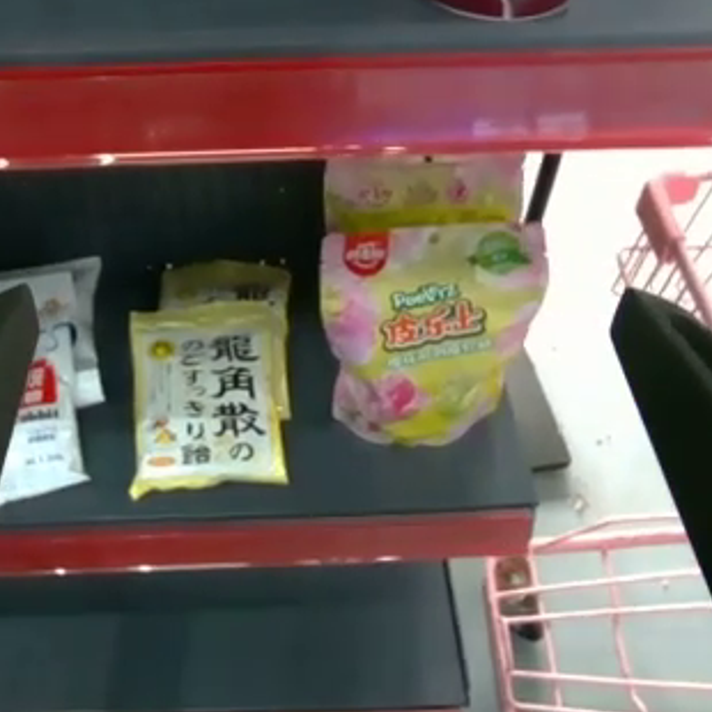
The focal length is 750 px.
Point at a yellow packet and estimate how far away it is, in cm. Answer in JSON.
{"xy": [207, 428], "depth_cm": 65.8}
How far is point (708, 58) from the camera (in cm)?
30.8
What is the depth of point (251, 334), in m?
0.70
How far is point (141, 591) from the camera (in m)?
0.98
